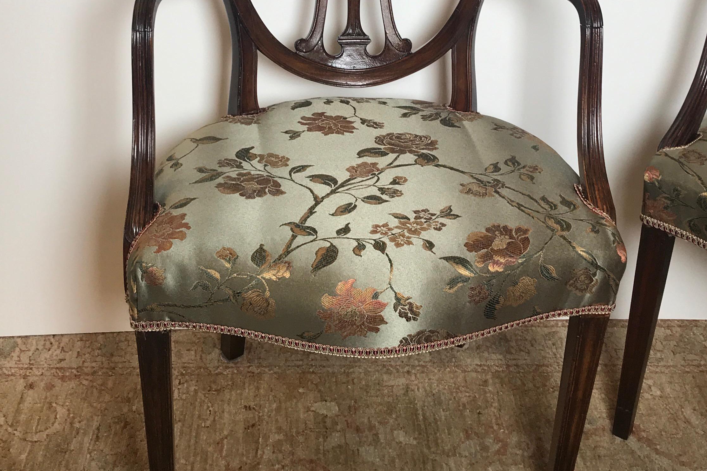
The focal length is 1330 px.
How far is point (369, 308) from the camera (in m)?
1.466
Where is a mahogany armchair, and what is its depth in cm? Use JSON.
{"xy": [364, 165], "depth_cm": 161.1}
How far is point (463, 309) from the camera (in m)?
1.496
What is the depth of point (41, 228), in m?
2.033
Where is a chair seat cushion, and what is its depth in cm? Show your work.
Location: (369, 231)
Edges: (138, 235), (616, 231)
Apparent span = sqrt((616 - 138)^2 + (235 - 231)^2) = 478 px
True span: about 54.6 cm
Depth = focal length * true span / apparent span = 1330 * 54.6 / 478 = 151.9 cm
